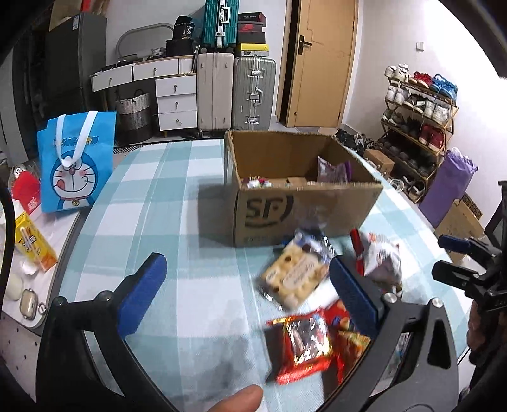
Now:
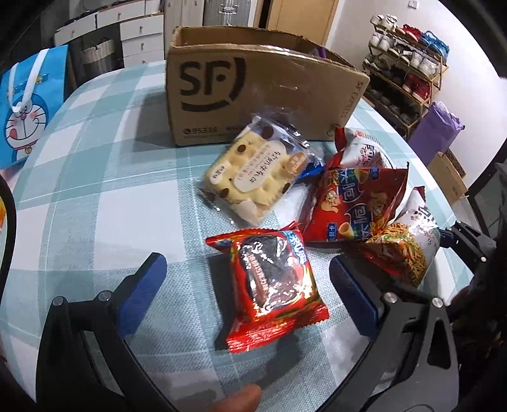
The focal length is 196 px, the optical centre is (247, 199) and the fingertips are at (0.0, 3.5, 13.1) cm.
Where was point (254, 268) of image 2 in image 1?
[295, 336]
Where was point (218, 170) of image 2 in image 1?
[272, 273]
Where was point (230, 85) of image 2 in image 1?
[281, 212]
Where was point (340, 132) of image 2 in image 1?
[355, 236]
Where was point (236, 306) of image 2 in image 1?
[283, 358]
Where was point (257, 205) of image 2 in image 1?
[297, 298]
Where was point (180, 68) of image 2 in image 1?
[247, 202]
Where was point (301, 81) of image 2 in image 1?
[331, 204]
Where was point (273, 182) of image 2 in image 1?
[309, 284]
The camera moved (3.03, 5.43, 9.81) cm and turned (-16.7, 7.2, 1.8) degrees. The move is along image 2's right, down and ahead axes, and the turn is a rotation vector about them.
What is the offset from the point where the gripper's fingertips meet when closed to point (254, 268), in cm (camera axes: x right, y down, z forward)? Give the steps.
Same point in image 1: (295, 336)
Lens distortion: too large to triangulate
Depth by eye ≈ 12.7 cm
Right of the camera = (x - centre x) * depth / focal length = (254 - 247) * 12.7 / 196 = 0.5 cm
Down from the camera = (y - centre y) * depth / focal length = (268 - 199) * 12.7 / 196 = 4.5 cm
Offset = (right, down, depth) - fingertips = (0.5, 4.5, 12.7) - (0.0, 3.5, 13.1) = (0.5, 1.0, -0.4) cm
Between the fingers? maybe
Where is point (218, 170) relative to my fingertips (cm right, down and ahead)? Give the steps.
Same point in image 1: (272, 273)
Lens distortion: too large to triangulate
Depth by eye ≈ 19.0 cm
Right of the camera = (x - centre x) * depth / focal length = (218 - 247) * 19.0 / 196 = -2.8 cm
Down from the camera = (y - centre y) * depth / focal length = (170 - 199) * 19.0 / 196 = -2.8 cm
Offset = (right, down, depth) - fingertips = (-2.8, -2.8, 19.0) - (0.0, 3.5, 13.1) = (-2.8, -6.3, 5.9) cm
Between the fingers? no
